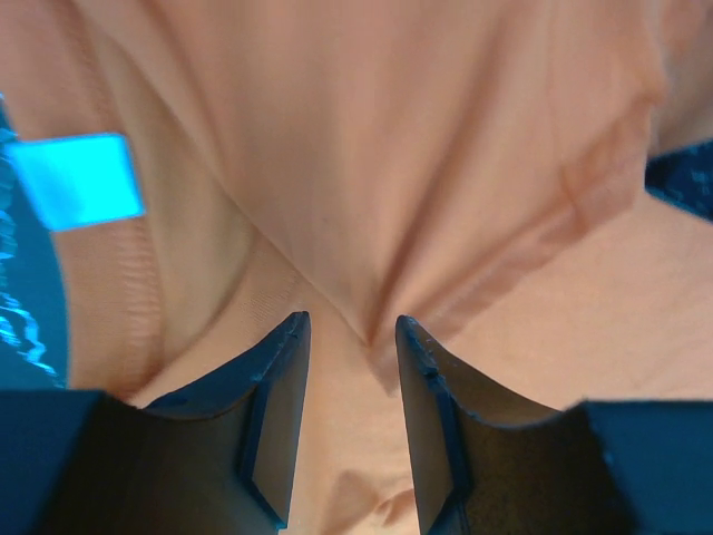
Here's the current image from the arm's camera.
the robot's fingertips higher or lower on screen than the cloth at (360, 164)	lower
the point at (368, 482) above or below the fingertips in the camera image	below
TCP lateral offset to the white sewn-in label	8.4 cm left
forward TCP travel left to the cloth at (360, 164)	4.8 cm
